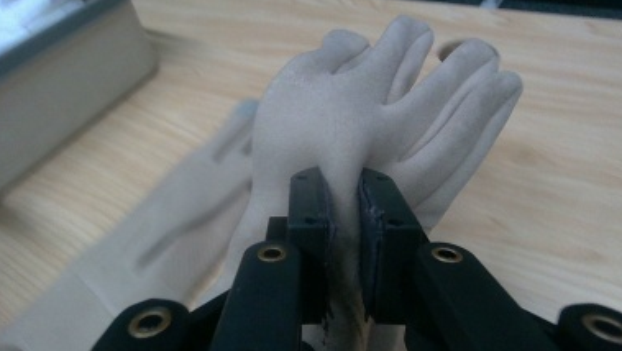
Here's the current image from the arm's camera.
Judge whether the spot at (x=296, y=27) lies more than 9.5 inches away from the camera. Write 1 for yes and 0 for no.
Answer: 1
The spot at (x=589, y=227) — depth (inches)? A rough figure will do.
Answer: Approximately 8 inches
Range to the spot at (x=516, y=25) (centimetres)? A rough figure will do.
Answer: Approximately 34 centimetres
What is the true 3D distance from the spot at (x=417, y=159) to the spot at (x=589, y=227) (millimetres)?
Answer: Approximately 165 millimetres
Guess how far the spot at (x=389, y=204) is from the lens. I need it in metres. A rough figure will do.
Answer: Approximately 0.08 metres
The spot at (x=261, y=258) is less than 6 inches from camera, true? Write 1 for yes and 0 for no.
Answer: 1
